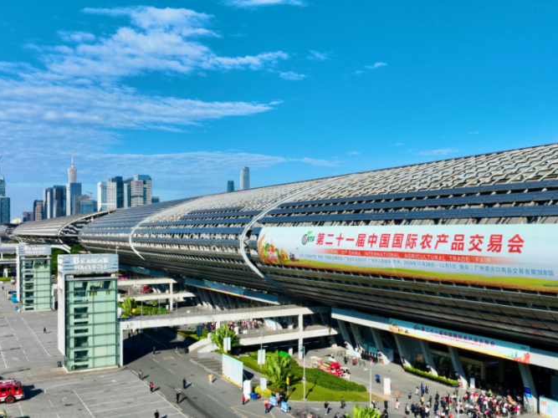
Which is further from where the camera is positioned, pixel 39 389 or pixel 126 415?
pixel 39 389

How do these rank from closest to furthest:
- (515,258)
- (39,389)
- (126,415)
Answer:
(515,258) < (126,415) < (39,389)

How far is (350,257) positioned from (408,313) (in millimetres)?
10345

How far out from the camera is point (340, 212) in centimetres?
7913

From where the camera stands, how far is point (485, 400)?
61.0 metres

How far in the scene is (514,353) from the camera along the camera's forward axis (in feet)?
191

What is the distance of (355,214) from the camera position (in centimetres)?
7522

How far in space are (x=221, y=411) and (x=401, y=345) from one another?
30.3 metres

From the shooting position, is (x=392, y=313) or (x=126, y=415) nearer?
(x=126, y=415)

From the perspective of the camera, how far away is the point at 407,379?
73030mm

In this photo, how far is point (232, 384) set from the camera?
2824 inches

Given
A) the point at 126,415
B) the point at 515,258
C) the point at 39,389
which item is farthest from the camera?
the point at 39,389

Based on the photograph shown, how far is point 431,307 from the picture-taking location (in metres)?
64.0

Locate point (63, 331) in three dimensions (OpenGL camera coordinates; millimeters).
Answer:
(-30712, -17512, -79272)

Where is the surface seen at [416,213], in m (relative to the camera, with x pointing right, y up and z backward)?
(16.59, -0.56, -64.70)

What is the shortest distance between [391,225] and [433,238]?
27.9 feet

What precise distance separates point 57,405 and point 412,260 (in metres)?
43.7

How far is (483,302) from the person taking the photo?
55.5 metres

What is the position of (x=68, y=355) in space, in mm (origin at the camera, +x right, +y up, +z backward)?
(-29706, -20774, -78467)

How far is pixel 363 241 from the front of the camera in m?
68.8

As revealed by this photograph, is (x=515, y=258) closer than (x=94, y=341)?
Yes

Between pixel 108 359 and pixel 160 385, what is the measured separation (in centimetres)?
1412

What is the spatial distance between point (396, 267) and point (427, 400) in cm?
1626
